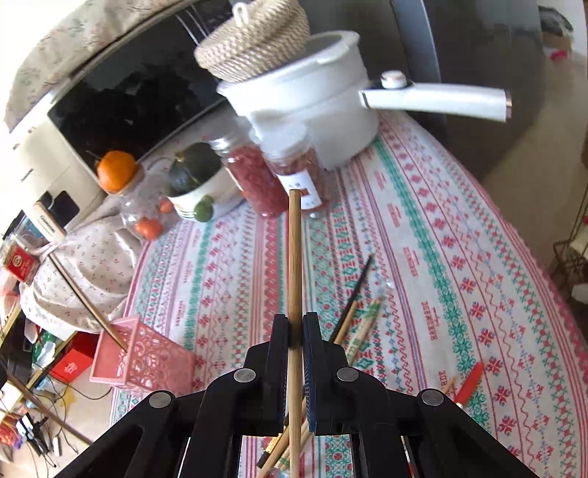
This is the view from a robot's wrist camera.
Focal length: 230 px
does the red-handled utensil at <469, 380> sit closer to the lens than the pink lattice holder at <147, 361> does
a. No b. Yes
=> b. Yes
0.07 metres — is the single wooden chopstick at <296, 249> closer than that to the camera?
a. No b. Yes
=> a. No
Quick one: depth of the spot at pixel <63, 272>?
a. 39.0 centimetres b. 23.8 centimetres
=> b. 23.8 centimetres
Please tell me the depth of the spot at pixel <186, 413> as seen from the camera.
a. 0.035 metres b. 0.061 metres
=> b. 0.061 metres
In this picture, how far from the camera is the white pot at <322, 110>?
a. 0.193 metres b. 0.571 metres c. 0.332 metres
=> c. 0.332 metres
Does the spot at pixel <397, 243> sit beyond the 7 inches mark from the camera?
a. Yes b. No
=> a. Yes
